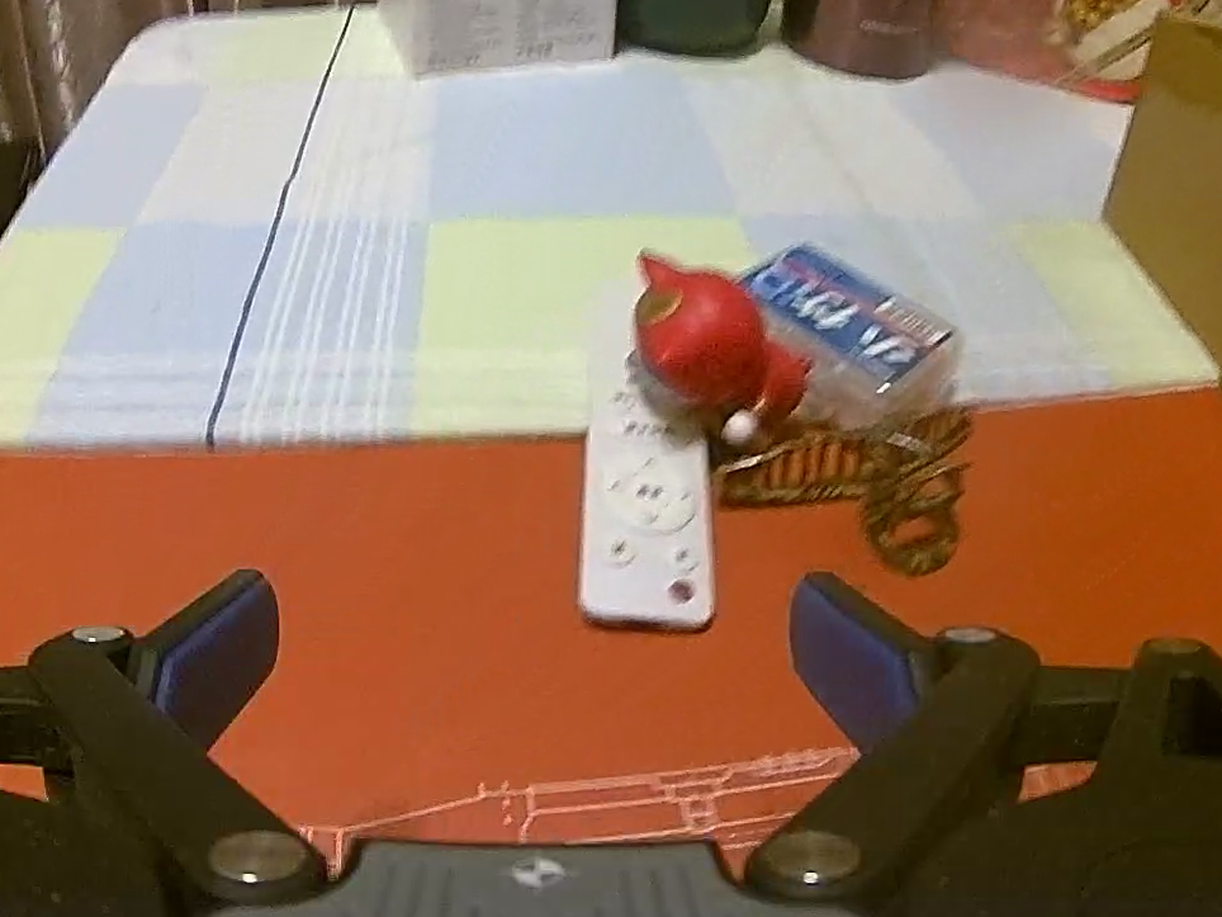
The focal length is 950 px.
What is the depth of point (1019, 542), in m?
0.291
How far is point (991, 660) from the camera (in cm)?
8.9
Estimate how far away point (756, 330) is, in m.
0.297
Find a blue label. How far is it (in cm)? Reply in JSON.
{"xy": [867, 325], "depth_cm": 33.2}
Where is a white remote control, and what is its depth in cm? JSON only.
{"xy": [649, 566], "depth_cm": 27.2}
